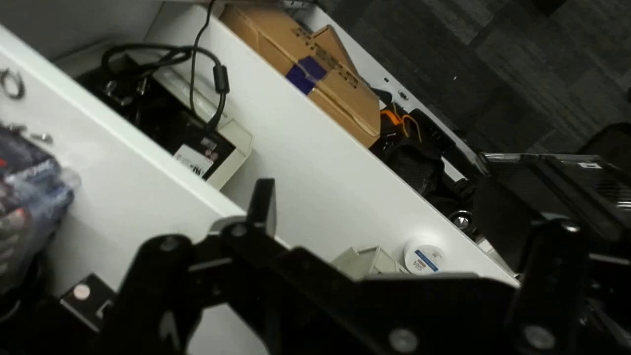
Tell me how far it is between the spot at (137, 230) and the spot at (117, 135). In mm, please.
I get 67 mm.
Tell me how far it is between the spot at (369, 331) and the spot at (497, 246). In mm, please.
I get 96 mm.
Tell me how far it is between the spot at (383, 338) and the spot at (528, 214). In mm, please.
I get 88 mm.
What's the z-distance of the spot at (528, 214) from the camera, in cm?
About 12.7 cm.
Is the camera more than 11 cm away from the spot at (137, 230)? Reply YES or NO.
YES
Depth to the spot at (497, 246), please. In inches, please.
5.6 in.
